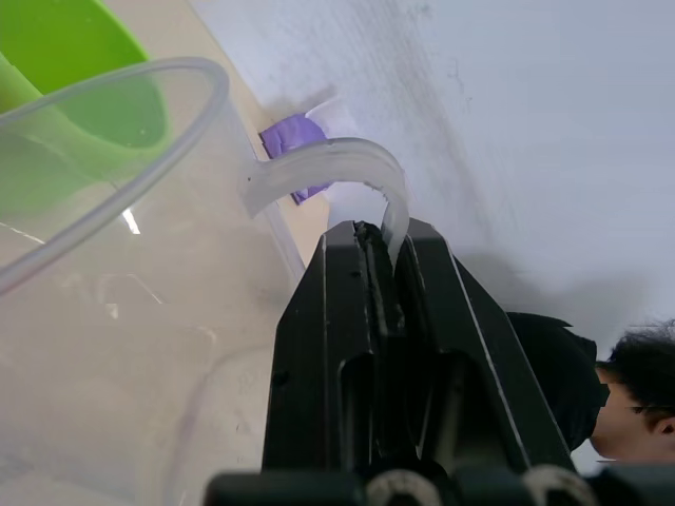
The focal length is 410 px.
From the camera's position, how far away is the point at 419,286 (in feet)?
0.213

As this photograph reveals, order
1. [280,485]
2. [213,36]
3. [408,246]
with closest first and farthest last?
[280,485]
[408,246]
[213,36]

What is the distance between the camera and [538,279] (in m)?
0.903

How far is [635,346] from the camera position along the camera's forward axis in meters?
0.921

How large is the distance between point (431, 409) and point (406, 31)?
2.232ft

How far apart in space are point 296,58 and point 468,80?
274 mm

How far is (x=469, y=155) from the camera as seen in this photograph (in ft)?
2.437

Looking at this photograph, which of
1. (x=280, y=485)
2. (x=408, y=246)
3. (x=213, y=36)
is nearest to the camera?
(x=280, y=485)

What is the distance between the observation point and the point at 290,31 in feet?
2.072

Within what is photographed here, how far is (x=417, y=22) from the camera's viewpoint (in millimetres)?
620

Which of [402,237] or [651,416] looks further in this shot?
[651,416]

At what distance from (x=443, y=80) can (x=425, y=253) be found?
25.97 inches

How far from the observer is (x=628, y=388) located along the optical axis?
2.872 feet

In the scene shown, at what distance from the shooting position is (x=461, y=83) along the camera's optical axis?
650 mm

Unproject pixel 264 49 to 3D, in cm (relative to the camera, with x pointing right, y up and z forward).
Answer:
(-11.6, 31.6, 64.7)

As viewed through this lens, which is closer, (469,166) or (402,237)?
(402,237)

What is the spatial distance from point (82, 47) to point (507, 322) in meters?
0.283

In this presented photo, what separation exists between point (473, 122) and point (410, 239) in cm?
69.4

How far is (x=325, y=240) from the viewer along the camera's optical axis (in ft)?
0.241

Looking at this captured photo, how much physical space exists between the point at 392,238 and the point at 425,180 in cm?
73.9

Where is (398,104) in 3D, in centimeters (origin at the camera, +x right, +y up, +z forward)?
(10.3, 24.6, 70.1)

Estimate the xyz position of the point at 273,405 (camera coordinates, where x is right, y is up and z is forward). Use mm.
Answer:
(-9, -23, 61)
